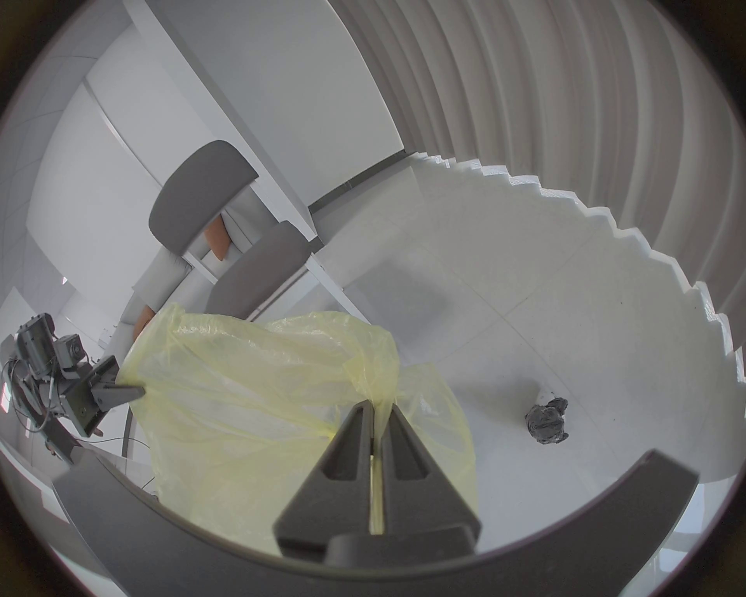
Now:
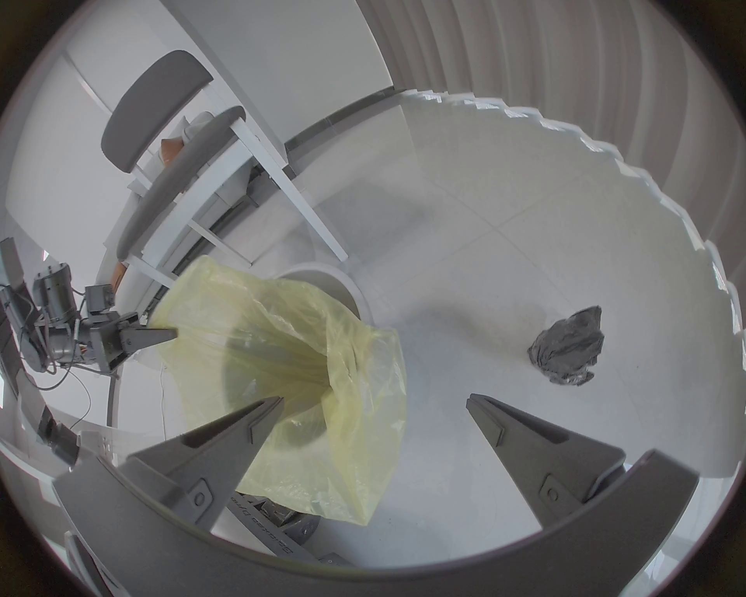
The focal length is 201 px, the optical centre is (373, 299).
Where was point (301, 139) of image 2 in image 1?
[323, 202]
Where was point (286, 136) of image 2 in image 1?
[310, 199]
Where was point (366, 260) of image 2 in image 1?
[401, 344]
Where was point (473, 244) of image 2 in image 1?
[485, 333]
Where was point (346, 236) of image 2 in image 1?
[381, 319]
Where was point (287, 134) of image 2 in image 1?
[311, 198]
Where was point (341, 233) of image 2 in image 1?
[376, 315]
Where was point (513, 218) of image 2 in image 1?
[517, 306]
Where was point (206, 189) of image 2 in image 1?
[283, 308]
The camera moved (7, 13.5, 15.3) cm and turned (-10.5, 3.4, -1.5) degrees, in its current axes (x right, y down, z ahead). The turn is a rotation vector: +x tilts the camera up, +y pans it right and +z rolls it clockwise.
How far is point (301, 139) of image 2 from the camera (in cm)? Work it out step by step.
Match in image 1: (323, 202)
Lens distortion: too large to triangulate
Depth ≈ 141.4 cm
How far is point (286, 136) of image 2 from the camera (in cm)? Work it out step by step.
Match in image 1: (310, 199)
Lens distortion: too large to triangulate
Depth ≈ 133.5 cm
